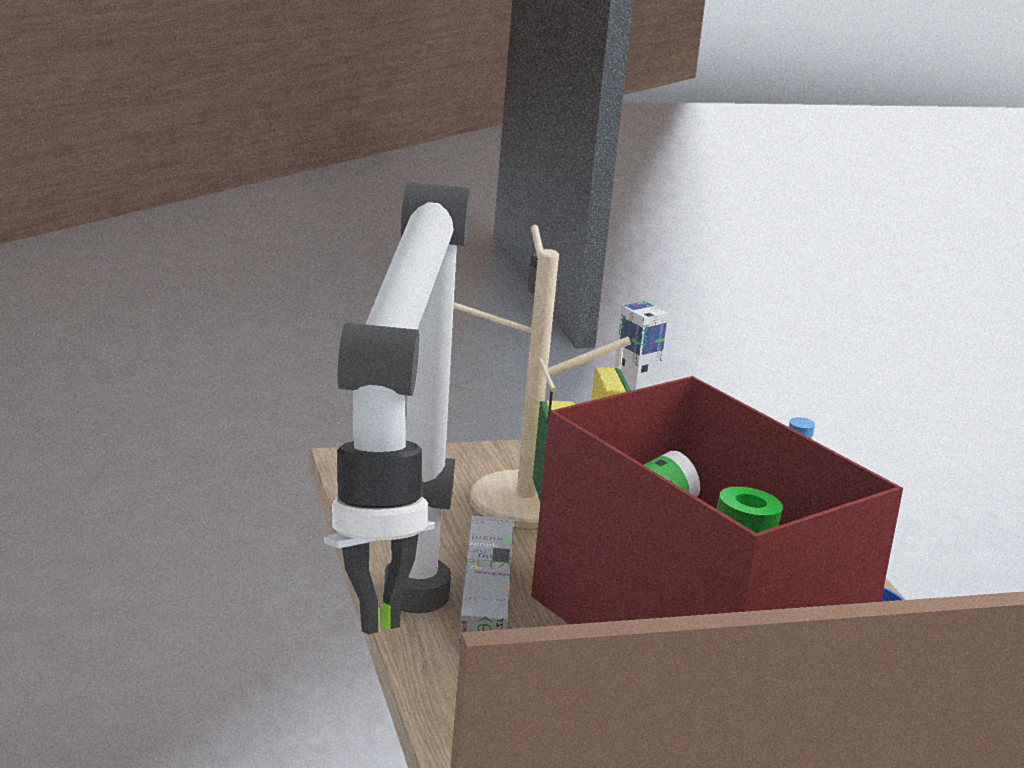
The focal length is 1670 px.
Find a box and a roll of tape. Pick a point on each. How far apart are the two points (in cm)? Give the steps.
Box: at (487, 575), depth: about 174.8 cm
Roll of tape: at (750, 508), depth: about 165.0 cm
Difference across the image: about 27.3 cm
Depth difference = 174.8 - 165.0 = 9.8 cm
Straight-line distance = sqrt(difference across the image^2 + depth difference^2) = sqrt(27.3^2 + 9.8^2) = 29.0 cm
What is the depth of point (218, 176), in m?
5.05
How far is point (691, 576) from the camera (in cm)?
157.1
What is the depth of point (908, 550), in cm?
331.4
